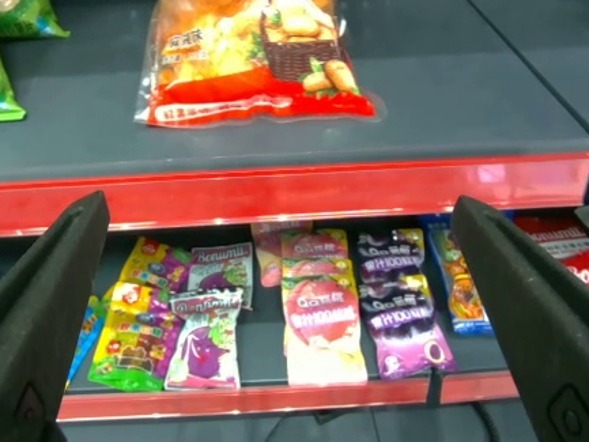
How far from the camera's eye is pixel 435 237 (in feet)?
2.568

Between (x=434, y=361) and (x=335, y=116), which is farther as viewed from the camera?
(x=434, y=361)

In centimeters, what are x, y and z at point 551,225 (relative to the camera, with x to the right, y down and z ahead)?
(45.4, 0.8, 84.6)

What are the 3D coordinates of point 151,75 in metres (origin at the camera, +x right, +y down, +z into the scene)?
(-0.116, -0.117, 0.353)

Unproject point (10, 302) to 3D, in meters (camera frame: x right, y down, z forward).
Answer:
(-0.055, 0.016, 0.080)

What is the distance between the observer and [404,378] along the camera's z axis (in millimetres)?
656

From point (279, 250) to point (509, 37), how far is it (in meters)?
0.447

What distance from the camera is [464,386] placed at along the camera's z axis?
67.4cm

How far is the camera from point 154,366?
622mm

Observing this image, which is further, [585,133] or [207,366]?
[207,366]

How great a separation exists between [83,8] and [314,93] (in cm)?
32.3

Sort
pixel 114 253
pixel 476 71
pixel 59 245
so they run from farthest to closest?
pixel 114 253 > pixel 476 71 > pixel 59 245

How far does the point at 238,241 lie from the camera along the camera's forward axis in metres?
0.794

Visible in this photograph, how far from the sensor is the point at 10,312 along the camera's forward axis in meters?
0.078

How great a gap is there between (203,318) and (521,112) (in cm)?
48.6

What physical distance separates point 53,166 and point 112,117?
0.227 ft

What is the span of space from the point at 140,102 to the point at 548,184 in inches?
12.69

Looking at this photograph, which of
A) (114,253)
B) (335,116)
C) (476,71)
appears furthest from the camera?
(114,253)

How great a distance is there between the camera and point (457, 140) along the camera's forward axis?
0.348 m

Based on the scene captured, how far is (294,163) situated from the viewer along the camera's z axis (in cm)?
32.4

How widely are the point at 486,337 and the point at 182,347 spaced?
450 millimetres

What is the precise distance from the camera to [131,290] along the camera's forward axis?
69.6 cm

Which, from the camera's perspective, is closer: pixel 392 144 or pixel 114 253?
pixel 392 144
